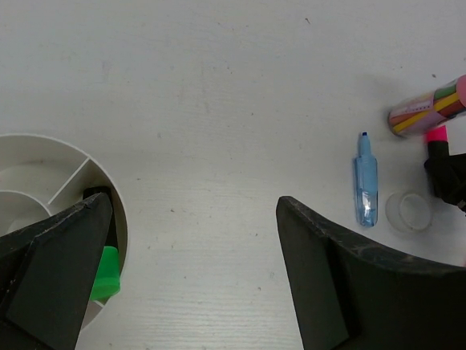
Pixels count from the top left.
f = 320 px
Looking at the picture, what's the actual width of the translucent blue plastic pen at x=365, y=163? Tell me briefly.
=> About 1.0 inches, judging by the image.
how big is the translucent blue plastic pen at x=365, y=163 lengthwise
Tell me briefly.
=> 4.5 inches.
